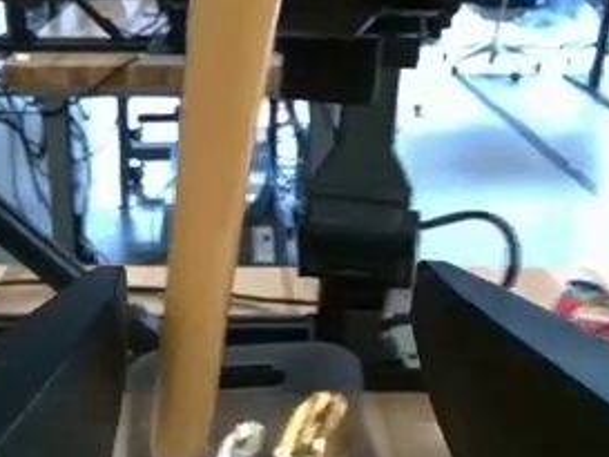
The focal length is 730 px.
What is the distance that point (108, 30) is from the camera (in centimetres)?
164.9

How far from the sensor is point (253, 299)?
647 millimetres

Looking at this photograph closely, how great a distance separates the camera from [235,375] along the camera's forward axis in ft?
1.582

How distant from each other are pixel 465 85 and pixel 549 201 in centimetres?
167.2

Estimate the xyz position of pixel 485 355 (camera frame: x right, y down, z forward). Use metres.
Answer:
(0.022, 0.016, 0.095)

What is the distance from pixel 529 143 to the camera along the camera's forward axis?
3669mm

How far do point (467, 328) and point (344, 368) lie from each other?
1.272ft

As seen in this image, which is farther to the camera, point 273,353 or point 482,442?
point 273,353

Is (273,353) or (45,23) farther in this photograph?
(45,23)

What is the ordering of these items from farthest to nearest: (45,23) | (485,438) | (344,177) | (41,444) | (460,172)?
(460,172)
(45,23)
(344,177)
(485,438)
(41,444)

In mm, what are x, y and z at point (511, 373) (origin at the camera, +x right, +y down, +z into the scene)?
(24, 17, 90)

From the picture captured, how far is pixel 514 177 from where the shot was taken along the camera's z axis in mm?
3259

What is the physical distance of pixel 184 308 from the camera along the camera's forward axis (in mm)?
89

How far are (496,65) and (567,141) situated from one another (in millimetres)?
1202

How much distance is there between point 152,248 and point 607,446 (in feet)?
7.375

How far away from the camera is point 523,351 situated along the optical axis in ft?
0.286

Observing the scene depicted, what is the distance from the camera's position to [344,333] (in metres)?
0.528
